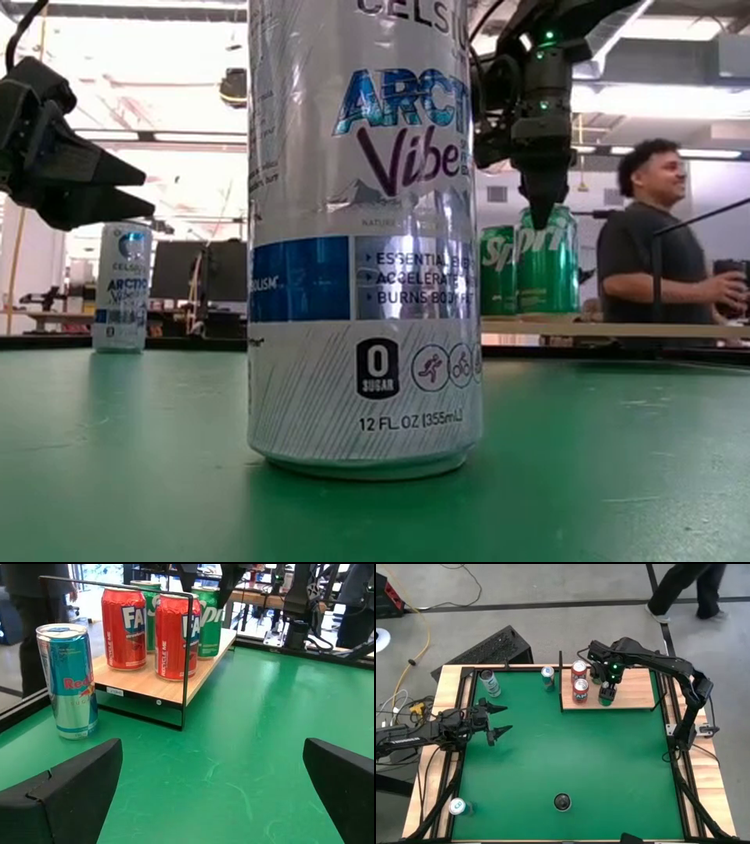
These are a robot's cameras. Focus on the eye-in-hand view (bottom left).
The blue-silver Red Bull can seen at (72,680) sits 28.7 centimeters from the camera.
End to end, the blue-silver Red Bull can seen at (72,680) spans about 14.1 centimeters.
